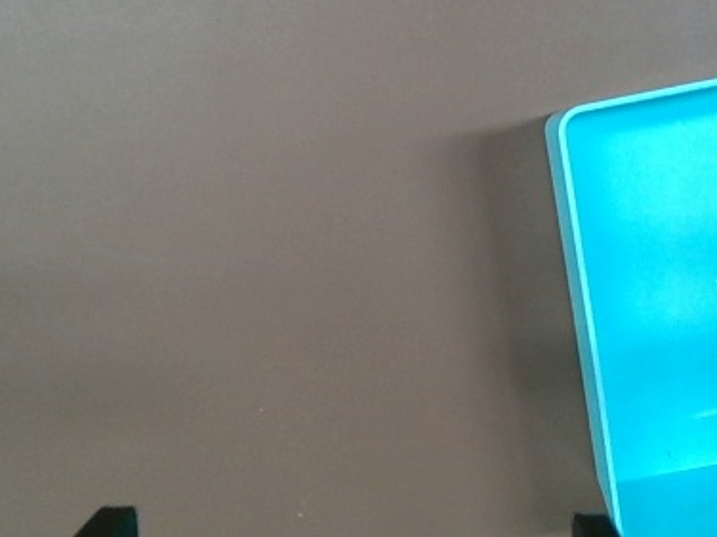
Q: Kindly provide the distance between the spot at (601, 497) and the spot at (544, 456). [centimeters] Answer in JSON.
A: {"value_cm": 6.2}
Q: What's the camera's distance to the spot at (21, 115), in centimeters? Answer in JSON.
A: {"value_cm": 53.7}
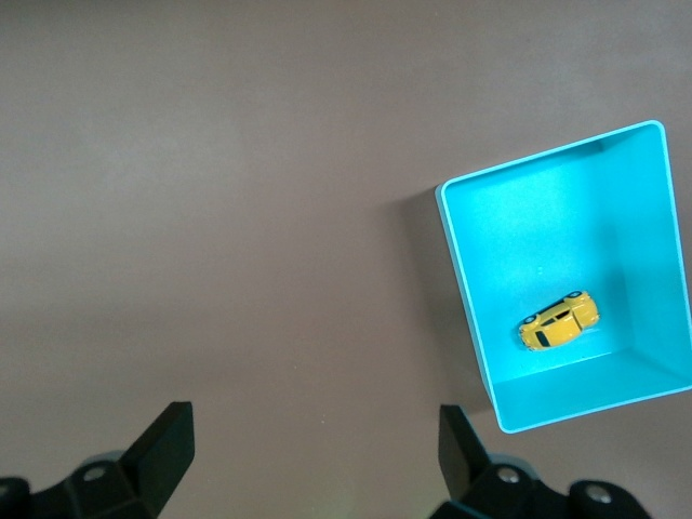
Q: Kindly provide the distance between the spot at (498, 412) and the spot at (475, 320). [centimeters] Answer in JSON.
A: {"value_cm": 12.2}
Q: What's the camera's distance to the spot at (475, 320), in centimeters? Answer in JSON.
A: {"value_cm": 50.1}
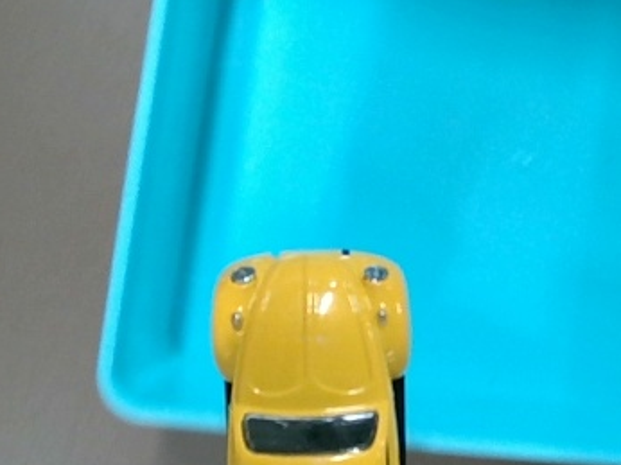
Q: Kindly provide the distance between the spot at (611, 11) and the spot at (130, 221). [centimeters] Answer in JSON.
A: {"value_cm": 27.1}
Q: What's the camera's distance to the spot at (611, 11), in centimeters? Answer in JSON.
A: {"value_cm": 34.4}
